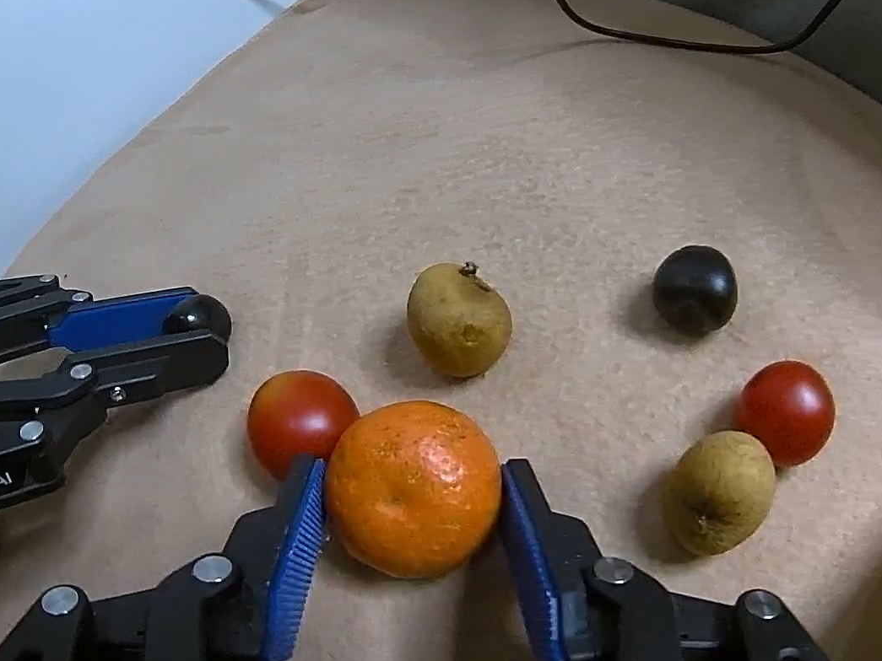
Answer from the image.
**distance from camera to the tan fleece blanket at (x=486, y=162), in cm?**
Roughly 17.5 cm.

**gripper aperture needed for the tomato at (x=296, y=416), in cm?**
Roughly 2.9 cm.

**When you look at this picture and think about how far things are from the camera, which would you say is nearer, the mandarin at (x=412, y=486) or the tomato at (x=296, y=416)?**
The mandarin.

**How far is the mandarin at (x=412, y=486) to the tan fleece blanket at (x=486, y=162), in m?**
Roughly 0.121 m.

